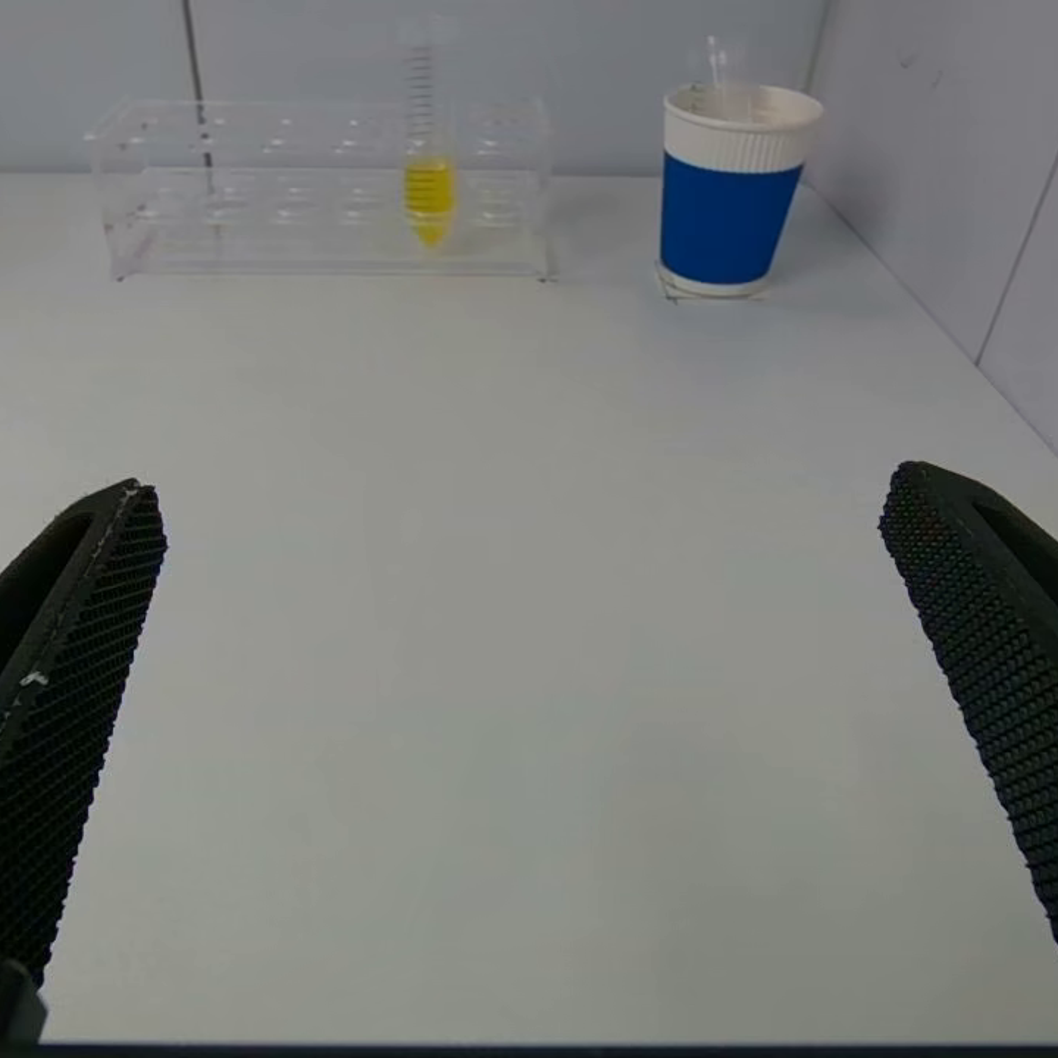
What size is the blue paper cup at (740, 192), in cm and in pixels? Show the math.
Actual span ≈ 10.9 cm
Edges: (737, 295), (744, 85)
Apparent span = √((744 - 737)² + (295 - 85)²) = 210 px
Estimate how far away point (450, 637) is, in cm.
30.4
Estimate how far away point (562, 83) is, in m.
0.63
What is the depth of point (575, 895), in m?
0.23
